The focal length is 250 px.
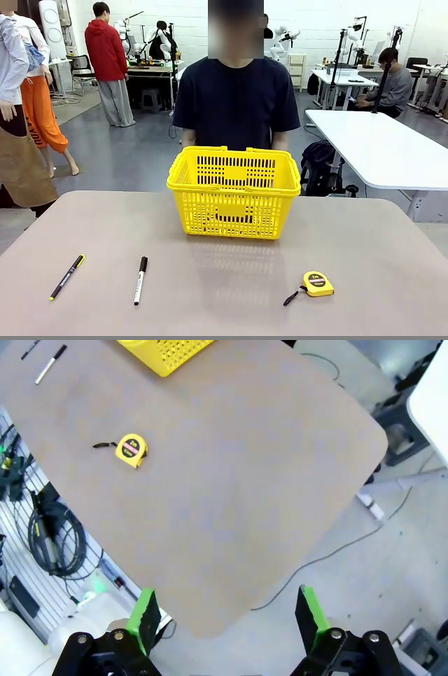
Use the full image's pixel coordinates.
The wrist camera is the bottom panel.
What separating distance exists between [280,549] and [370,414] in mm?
1397

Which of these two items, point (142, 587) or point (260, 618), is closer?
point (142, 587)

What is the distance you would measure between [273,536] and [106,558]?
0.446 m

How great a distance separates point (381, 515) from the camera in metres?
1.340

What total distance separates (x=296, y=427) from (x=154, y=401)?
294 mm

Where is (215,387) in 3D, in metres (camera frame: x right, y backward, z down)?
(-0.016, -0.478, -0.259)

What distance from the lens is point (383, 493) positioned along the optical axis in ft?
4.468

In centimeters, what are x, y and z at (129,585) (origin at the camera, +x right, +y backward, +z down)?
(-24.9, -62.5, 18.9)

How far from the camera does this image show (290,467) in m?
0.470

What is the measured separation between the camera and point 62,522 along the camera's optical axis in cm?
63.1

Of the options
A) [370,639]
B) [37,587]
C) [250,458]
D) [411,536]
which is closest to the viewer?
[370,639]

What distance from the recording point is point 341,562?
1372mm

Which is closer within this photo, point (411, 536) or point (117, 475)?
point (117, 475)

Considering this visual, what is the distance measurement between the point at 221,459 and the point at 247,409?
117 mm

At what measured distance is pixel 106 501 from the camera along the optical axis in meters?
0.486

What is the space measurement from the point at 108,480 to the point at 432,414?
2.654 feet

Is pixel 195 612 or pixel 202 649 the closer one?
pixel 195 612

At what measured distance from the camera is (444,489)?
1327 mm

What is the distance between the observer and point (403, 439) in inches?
52.48

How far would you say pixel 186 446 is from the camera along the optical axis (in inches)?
18.86

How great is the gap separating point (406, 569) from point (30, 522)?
1965 mm

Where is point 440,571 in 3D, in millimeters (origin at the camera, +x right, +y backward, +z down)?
(1563, -1319, 414)

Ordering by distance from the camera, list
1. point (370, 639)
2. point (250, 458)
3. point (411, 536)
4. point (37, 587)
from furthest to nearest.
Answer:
1. point (411, 536)
2. point (37, 587)
3. point (250, 458)
4. point (370, 639)
